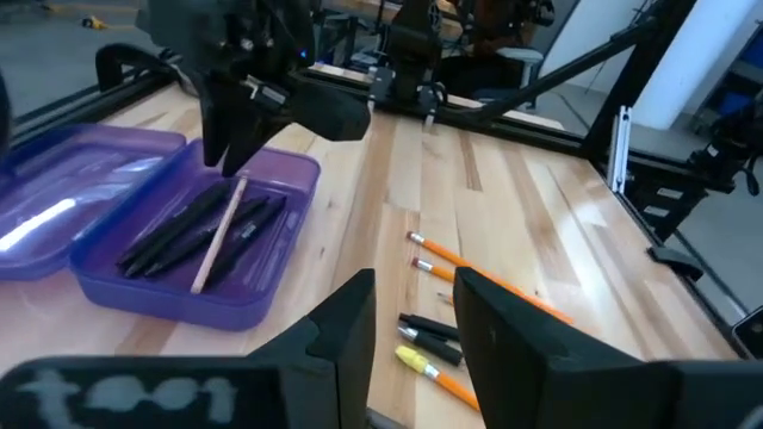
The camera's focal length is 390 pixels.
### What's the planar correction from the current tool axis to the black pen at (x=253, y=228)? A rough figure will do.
130 millimetres to the left / 72 millimetres down

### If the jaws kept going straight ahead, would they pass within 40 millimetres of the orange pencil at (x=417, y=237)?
no

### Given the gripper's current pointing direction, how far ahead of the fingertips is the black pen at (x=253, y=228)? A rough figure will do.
approx. 229 millimetres

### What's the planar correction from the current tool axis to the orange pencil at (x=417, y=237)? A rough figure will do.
24 millimetres to the right / 101 millimetres down

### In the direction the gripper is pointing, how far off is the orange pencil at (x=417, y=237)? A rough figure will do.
approx. 277 millimetres

